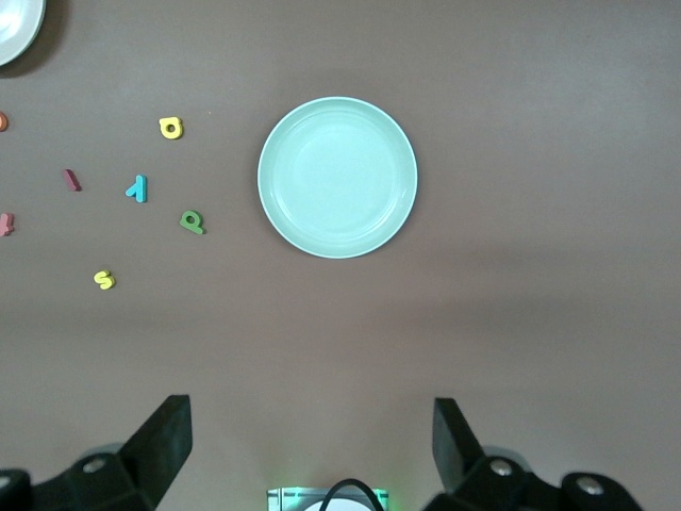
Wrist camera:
distance from camera to the point at 533,125? Round it.

The camera is 21 in from the point at 533,125.

Estimate the distance from the camera to the point at 88,348. Round it.

23 in, roughly.

What's the depth of the point at 30,406 in this frame? Round it.

The point at 30,406 sits about 24 in away.

